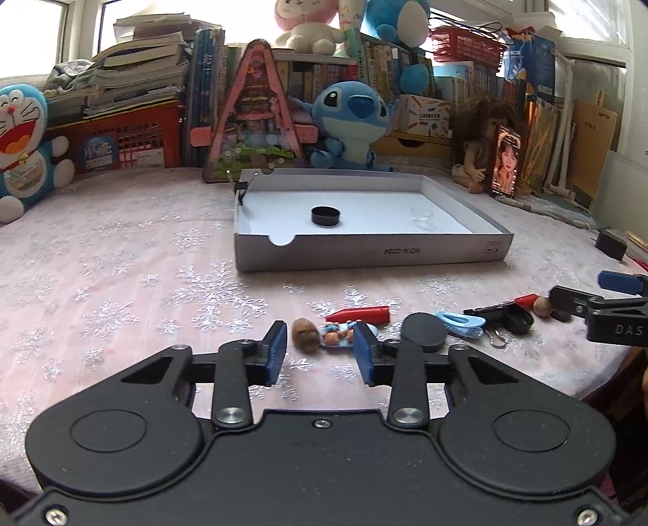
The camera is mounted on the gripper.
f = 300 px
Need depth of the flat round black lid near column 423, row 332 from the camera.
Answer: 19.2 cm
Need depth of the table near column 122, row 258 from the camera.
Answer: 24.7 cm
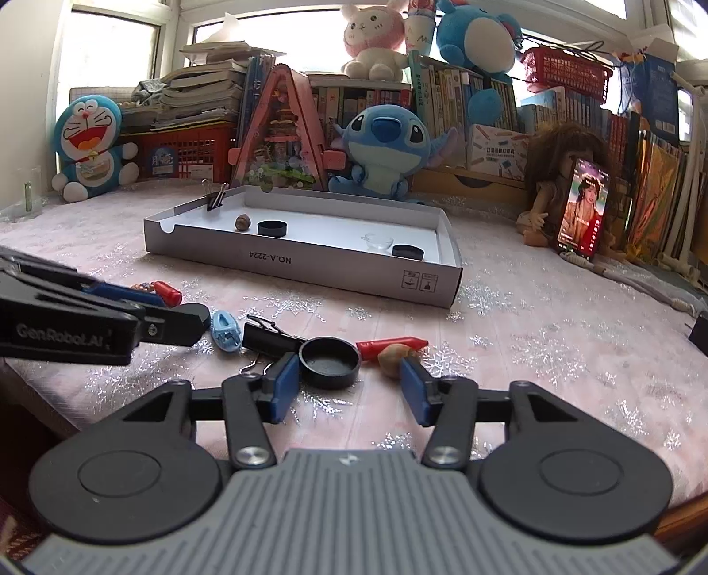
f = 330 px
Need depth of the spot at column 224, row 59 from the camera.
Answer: 59.6 cm
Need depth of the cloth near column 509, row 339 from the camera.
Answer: 21.7 cm
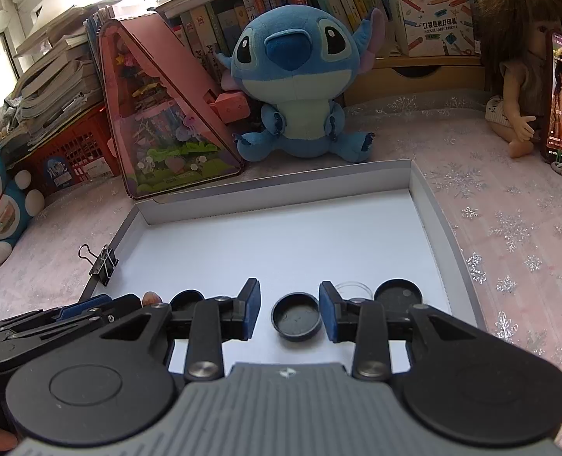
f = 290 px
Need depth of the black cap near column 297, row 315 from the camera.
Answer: 18.9 cm
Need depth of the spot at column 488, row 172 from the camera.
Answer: 24.8 cm
